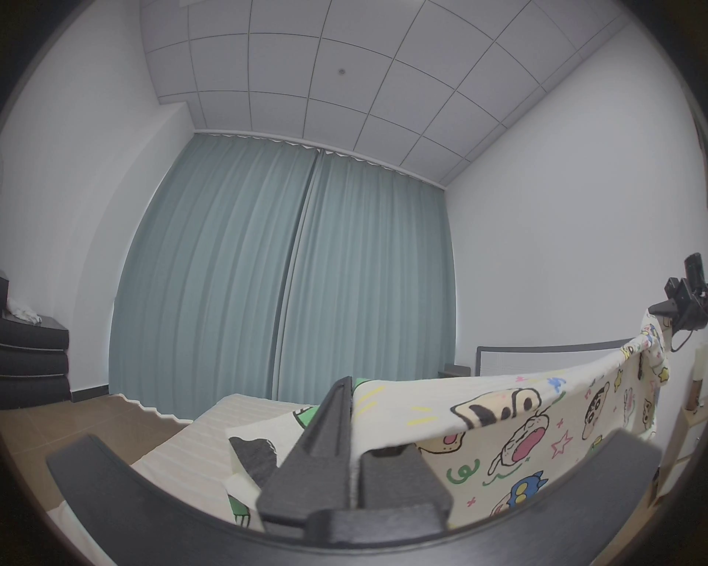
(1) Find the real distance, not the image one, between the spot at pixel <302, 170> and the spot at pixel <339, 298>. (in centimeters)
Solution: 139.0 centimeters
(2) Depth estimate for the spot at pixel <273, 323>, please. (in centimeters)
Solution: 138.7 centimeters
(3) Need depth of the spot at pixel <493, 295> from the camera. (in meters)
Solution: 1.462 meters
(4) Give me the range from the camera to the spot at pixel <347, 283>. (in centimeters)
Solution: 165.1 centimeters
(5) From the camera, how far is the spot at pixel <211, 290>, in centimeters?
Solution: 130.8 centimeters
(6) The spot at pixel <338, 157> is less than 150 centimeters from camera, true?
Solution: No
